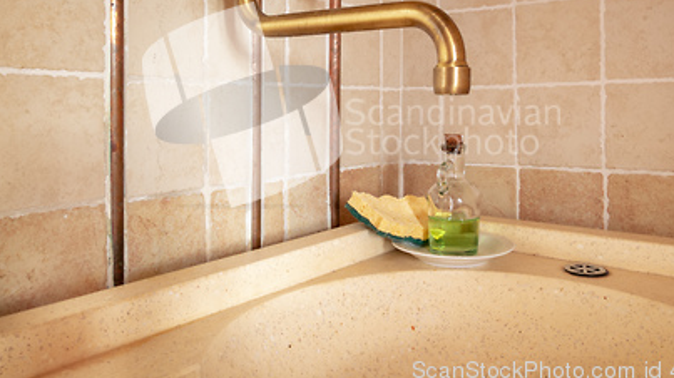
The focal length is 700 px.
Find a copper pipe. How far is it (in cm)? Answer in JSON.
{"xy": [117, 112], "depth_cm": 66.9}
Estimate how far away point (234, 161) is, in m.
0.788
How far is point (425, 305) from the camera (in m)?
0.762
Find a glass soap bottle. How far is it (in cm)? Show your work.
Pixel: (454, 204)
Edge pixels: (452, 134), (454, 255)
Span in pixels = sqrt((454 - 452)^2 + (255 - 134)^2) = 121 px
Real span ≈ 13.9 cm
Distance = focal length * real span / span in pixels = 700 * 13.9 / 121 = 80.4 cm
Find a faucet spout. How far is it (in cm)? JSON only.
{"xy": [360, 22], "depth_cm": 61.7}
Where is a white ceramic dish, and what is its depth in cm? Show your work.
Pixel: (460, 261)
Edge pixels: (398, 250), (514, 248)
Span in pixels = sqrt((514 - 398)^2 + (250 - 248)^2) = 116 px
Real span ≈ 13.6 cm
Distance = focal length * real span / span in pixels = 700 * 13.6 / 116 = 82.1 cm
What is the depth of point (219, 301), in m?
0.666
